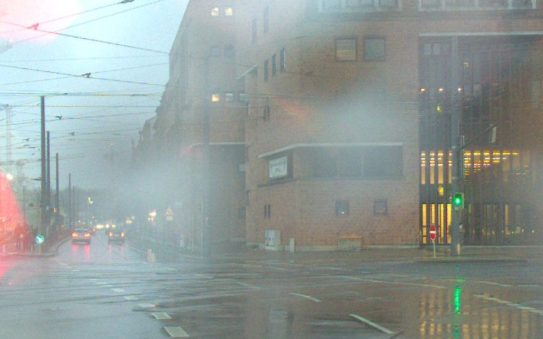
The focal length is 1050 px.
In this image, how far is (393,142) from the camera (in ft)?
218

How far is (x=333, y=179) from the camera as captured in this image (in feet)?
219

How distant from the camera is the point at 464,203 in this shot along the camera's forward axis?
58.3 meters

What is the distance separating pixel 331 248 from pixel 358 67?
36.3 ft

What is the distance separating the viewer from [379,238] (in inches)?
2610

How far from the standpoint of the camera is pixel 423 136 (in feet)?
220

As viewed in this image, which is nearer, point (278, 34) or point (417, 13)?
point (417, 13)

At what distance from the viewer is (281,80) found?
71759 millimetres

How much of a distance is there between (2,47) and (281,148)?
6026 centimetres

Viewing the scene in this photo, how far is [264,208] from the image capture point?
76.9 metres

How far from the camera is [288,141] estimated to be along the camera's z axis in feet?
227

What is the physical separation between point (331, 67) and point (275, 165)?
10.2 meters

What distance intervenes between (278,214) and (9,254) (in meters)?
21.3

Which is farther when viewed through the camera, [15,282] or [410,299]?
[410,299]

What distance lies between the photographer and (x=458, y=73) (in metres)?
58.8

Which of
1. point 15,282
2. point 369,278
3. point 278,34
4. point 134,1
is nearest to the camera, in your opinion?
point 134,1

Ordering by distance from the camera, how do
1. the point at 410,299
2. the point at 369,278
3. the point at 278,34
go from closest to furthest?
the point at 369,278 < the point at 410,299 < the point at 278,34

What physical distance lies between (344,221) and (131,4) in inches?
1817

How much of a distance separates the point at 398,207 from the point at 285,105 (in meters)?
10.4

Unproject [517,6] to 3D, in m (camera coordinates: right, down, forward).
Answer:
(15.57, -9.81, 66.35)

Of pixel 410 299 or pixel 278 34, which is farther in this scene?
pixel 278 34

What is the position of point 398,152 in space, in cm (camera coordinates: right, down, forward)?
(834, -104, 6835)

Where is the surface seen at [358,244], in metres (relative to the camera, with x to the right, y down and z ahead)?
(5.42, 4.43, 64.94)
